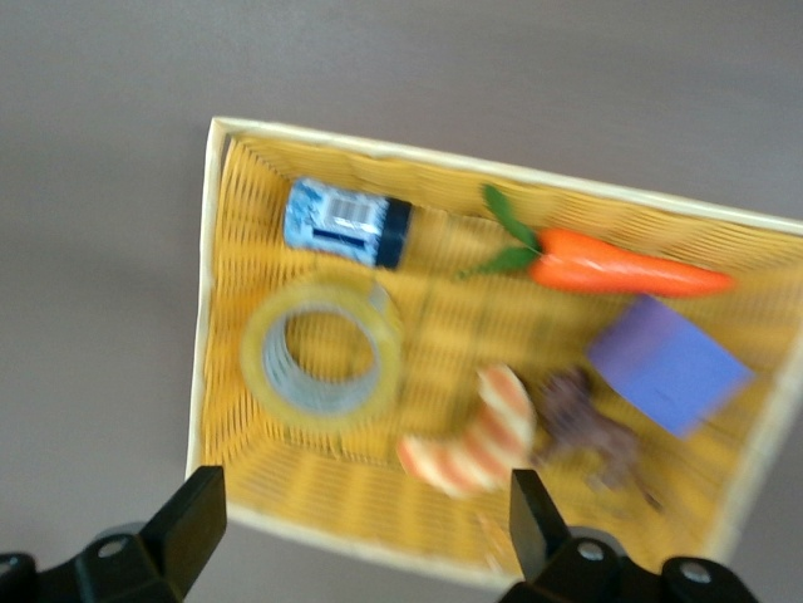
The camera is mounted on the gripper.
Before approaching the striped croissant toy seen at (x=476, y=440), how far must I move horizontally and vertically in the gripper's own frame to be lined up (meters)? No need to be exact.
right by 0.07 m, then down by 0.06 m

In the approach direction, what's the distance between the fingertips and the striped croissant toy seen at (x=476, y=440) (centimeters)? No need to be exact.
about 19 cm

